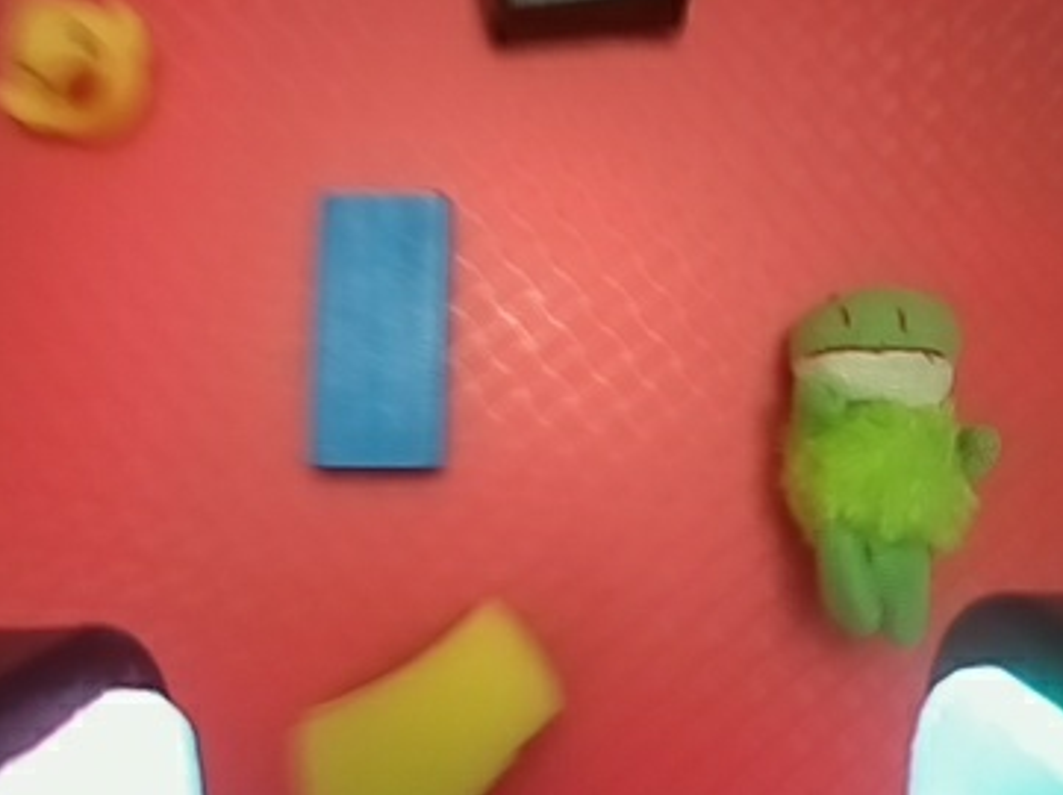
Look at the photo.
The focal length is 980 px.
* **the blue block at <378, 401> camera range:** 8.6 inches
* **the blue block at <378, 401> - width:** 1.1 inches
